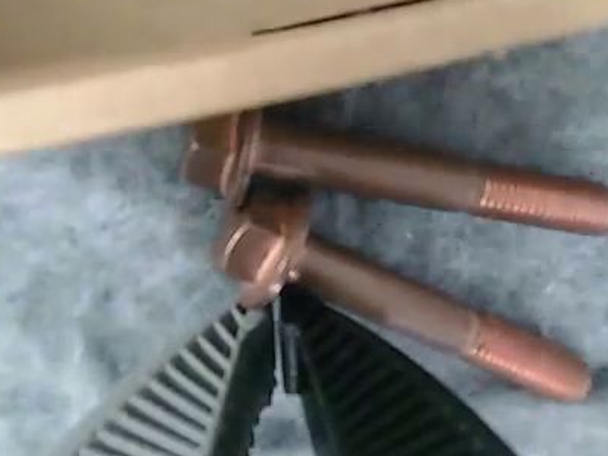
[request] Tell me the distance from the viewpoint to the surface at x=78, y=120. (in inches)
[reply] 3.4
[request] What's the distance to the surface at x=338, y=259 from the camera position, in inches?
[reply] 5.1
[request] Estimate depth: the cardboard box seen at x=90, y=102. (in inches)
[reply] 3.3
